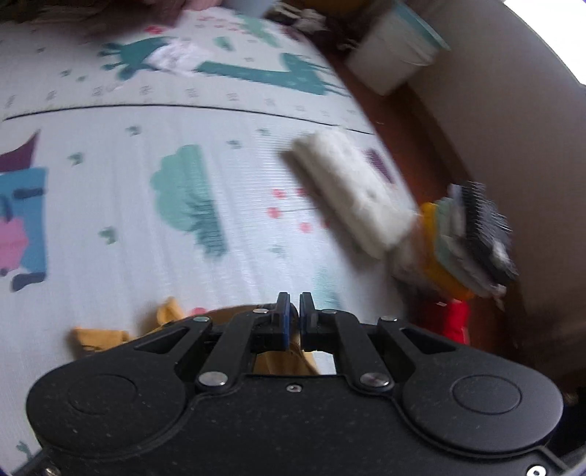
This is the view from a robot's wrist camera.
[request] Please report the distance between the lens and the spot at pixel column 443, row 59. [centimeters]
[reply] 108.5 cm
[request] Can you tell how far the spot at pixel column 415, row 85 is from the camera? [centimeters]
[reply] 126.6 cm
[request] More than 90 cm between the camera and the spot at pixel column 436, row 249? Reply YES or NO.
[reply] NO
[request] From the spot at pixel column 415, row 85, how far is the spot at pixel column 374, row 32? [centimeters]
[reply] 44.9 cm
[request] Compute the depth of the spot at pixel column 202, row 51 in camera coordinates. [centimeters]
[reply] 55.7 cm
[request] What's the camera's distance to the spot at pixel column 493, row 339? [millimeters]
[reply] 821 mm
